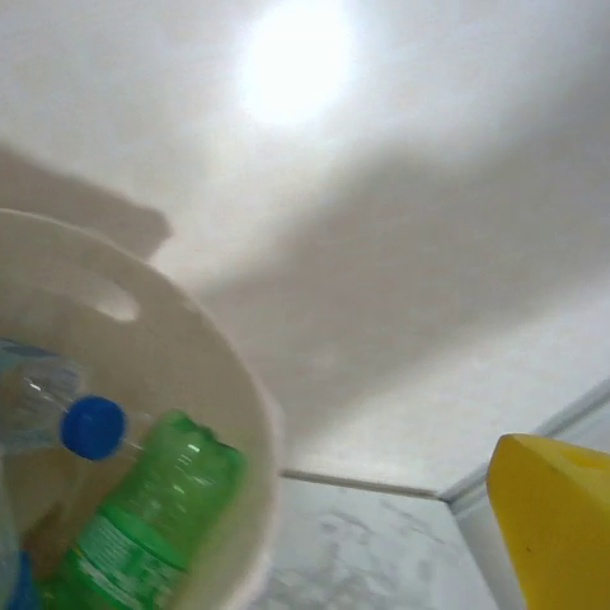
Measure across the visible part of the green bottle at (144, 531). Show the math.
Real size: about 5.7 cm
Endpoints: (101, 503), (189, 561)
Size in pixels = sqrt((189 - 101)^2 + (561 - 503)^2) = 105 px
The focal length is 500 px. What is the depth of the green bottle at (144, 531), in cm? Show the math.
Depth = focal length * real size / size in pixels = 500 * 5.7 / 105 = 27.1 cm
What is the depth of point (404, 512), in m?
0.792
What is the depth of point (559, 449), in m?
0.084
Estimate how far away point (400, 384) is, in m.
0.617
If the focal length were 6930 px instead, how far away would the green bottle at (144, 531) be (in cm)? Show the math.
Depth = focal length * real size / size in pixels = 6930 * 5.7 / 105 = 376.2 cm
